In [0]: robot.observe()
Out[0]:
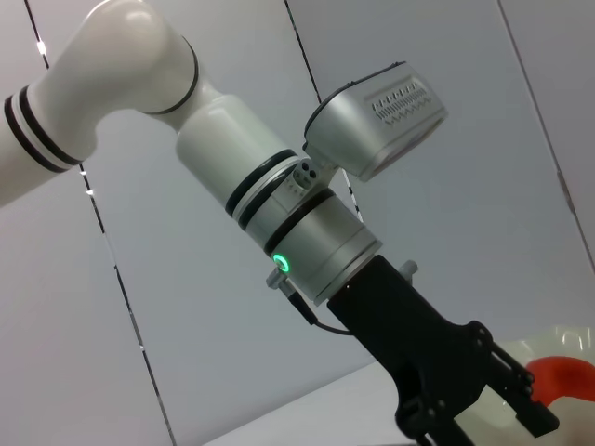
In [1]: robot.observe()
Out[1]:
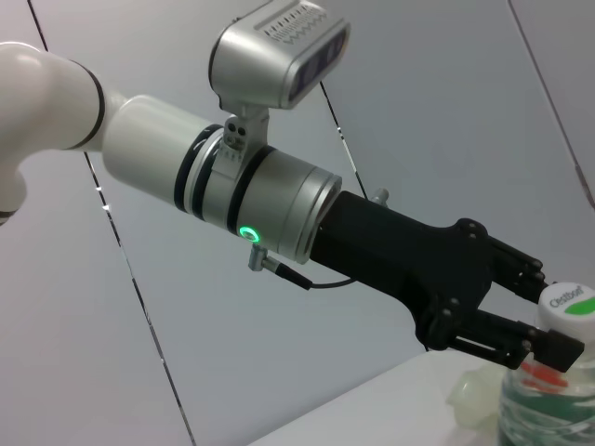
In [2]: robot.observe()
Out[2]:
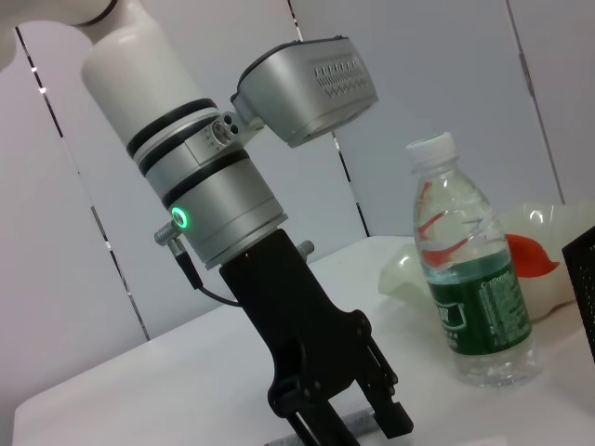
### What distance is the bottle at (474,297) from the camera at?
around 14.8 inches

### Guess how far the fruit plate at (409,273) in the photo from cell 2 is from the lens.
around 22.5 inches

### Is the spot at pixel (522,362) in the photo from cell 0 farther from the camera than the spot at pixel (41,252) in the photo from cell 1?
no

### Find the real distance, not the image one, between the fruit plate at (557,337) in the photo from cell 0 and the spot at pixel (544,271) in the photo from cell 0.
around 4.1 inches

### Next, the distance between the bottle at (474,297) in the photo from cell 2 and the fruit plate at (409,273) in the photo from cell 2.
around 7.7 inches

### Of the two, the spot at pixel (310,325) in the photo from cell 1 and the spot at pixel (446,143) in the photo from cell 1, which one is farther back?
the spot at pixel (310,325) in the photo from cell 1

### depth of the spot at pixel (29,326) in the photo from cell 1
around 30.7 inches

